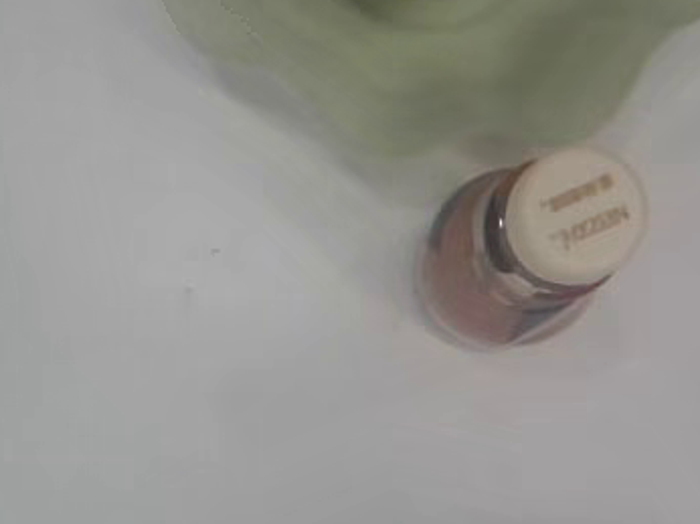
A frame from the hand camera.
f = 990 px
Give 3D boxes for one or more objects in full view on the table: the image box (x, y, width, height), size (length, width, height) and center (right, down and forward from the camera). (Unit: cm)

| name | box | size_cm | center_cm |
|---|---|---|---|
| jar with white lid | [419, 148, 228, 200] | [4.4, 4.3, 16.5] | [4.5, 0.4, 31.0] |

